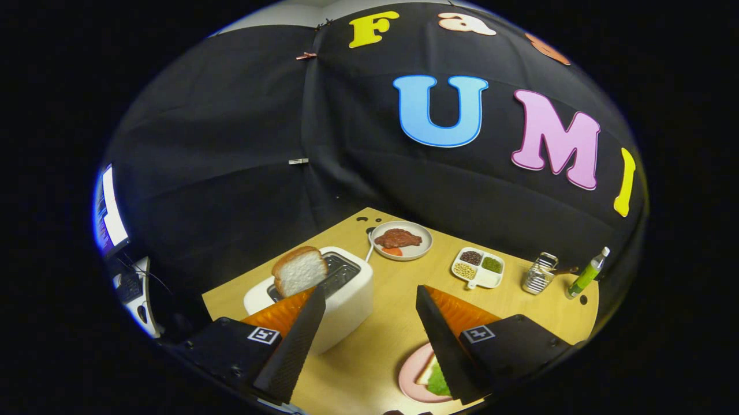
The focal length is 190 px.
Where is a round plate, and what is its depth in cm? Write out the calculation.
Pixel: (422, 249)
Opposite edges: (369, 240), (432, 240)
Size in pixels = 432 - 369 = 63 px
Actual size ≈ 21.1 cm
Depth = focal length × actual size / size in pixels = 190 × 21.1 / 63 = 63.6 cm
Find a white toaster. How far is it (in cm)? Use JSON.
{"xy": [347, 300], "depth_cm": 24.1}
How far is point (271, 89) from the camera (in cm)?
58.3
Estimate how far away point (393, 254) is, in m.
0.557
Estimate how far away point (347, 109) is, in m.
0.721
